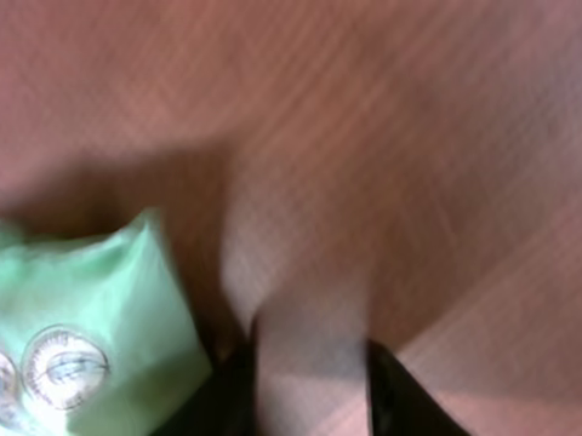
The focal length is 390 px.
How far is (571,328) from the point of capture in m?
0.088

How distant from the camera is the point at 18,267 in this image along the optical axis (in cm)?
9.3

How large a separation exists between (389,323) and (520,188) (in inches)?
1.69

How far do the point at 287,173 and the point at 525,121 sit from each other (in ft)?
0.167

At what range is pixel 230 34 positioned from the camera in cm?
8.2

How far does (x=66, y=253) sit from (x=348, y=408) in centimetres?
8.0

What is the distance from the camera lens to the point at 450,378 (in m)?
0.096

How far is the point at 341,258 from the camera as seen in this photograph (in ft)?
0.301

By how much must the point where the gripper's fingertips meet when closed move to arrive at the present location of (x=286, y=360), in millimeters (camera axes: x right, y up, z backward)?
(-6, -2, -7)

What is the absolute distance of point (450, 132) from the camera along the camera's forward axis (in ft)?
0.263

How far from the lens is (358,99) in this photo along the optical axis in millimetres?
81

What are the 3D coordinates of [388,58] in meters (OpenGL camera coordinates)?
(0.020, 0.032, -0.078)

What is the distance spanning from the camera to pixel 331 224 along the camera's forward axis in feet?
0.295

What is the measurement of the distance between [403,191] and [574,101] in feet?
0.125

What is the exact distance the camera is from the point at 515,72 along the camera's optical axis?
0.075m

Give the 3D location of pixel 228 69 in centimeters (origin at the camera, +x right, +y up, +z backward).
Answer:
(-1.3, 3.2, -8.4)

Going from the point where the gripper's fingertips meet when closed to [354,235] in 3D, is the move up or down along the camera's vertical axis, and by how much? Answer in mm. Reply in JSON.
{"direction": "up", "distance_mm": 31}

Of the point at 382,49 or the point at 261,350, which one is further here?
the point at 261,350

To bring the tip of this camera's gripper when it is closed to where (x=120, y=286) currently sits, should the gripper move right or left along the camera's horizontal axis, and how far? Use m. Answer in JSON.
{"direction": "left", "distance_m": 0.043}

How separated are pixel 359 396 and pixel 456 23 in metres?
0.090

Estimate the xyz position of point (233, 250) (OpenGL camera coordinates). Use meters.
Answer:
(-0.014, -0.008, -0.095)

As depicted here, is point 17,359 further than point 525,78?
Yes

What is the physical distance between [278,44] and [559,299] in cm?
8.5

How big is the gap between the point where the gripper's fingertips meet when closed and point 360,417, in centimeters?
2.5
